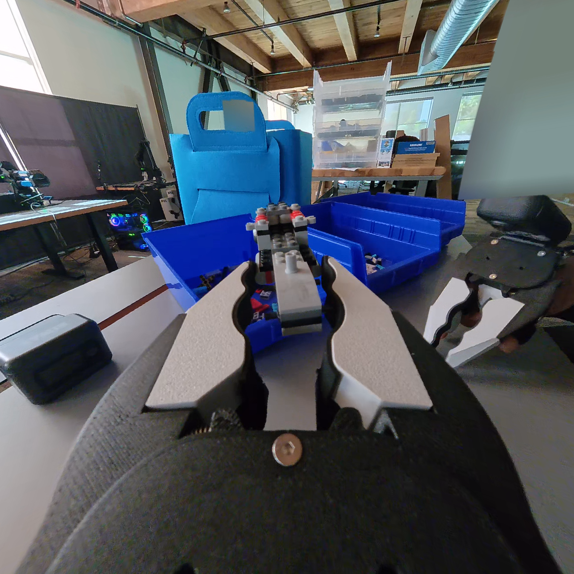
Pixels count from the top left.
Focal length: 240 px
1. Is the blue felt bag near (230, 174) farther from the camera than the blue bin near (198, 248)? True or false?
true
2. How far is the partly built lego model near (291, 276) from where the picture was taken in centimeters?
Maybe 12 cm.
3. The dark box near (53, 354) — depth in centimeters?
Around 24 cm.
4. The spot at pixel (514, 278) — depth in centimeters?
It's roughly 24 cm from the lens.
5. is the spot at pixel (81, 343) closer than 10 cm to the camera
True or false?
false
